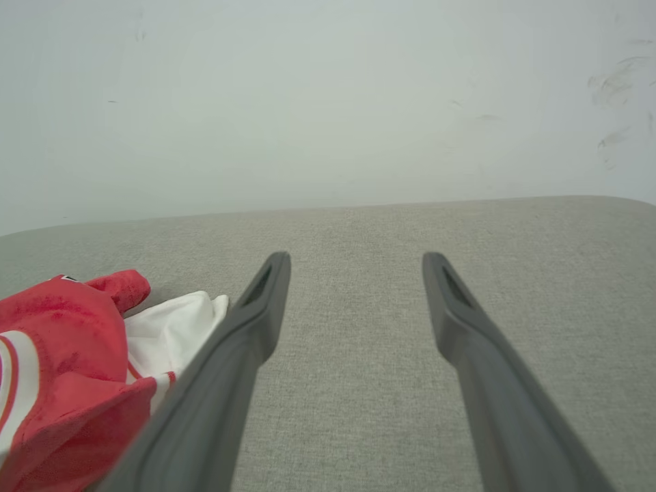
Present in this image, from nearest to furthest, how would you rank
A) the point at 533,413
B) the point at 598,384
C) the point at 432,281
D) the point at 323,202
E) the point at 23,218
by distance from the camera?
the point at 533,413, the point at 432,281, the point at 598,384, the point at 323,202, the point at 23,218

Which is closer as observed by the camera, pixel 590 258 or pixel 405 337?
pixel 405 337

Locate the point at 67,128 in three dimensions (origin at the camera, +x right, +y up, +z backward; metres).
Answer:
(-0.500, 0.226, -0.656)

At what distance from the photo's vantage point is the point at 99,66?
1.903ft

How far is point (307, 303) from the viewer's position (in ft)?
1.024

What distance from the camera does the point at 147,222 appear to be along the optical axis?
21.41 inches

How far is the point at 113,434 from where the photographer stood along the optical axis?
0.201 m

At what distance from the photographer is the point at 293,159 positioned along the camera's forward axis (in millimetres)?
616

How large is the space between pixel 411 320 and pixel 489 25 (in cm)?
44.9

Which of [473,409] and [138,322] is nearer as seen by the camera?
[473,409]

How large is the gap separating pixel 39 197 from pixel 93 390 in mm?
773

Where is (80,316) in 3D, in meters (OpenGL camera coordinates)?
(-0.181, -0.051, -0.252)

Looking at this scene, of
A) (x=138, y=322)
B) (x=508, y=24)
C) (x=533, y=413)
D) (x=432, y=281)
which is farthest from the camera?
(x=508, y=24)

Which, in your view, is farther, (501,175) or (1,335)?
(501,175)

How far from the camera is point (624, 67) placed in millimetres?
444

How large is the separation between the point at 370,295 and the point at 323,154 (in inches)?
14.35

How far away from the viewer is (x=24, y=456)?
0.576ft

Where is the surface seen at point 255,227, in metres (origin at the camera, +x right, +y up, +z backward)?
(-0.097, 0.026, -0.460)

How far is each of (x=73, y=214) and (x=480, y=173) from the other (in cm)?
86.7

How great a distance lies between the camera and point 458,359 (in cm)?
7.8

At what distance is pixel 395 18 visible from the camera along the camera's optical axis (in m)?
0.469

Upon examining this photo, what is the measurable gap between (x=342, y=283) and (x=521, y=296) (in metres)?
0.163

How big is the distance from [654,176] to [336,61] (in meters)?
0.577
